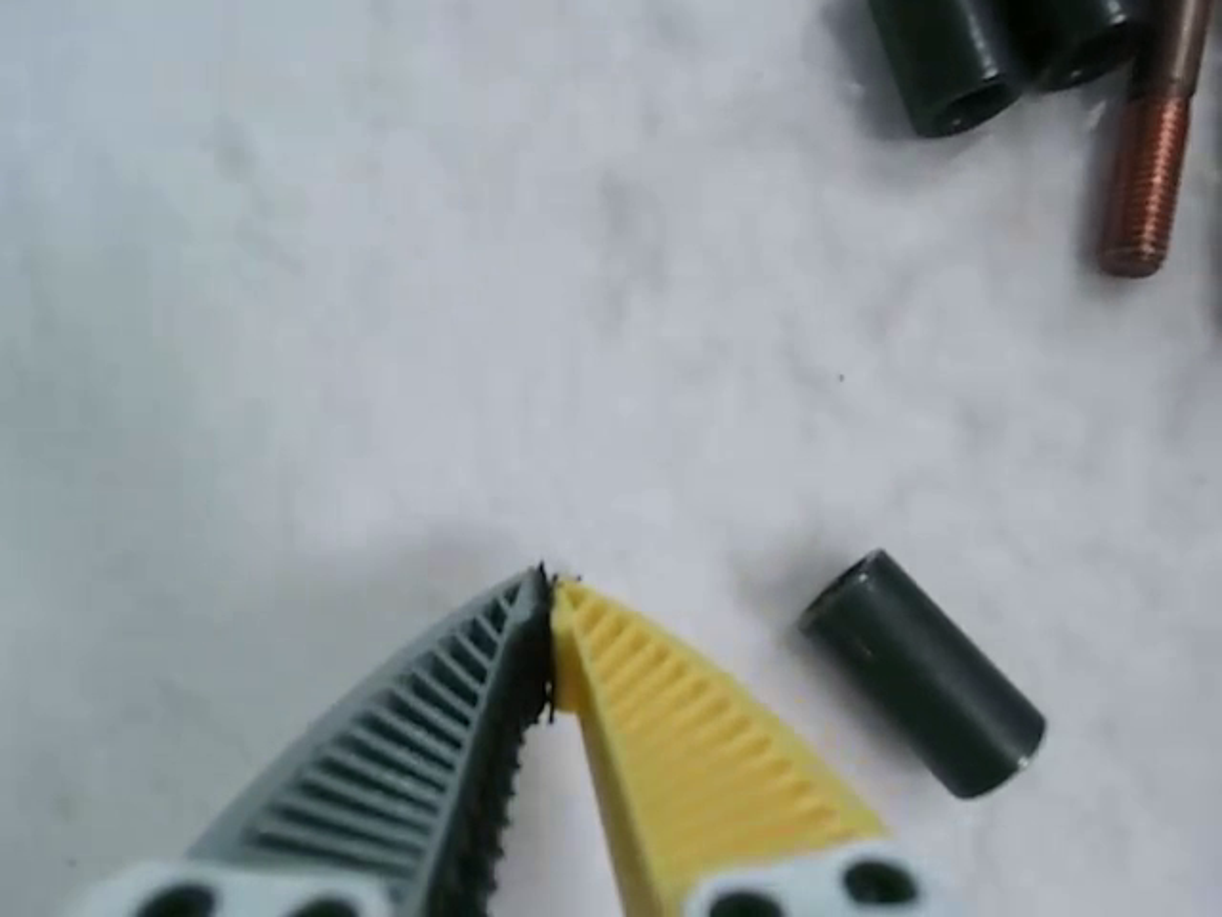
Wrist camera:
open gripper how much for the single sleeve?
16 mm

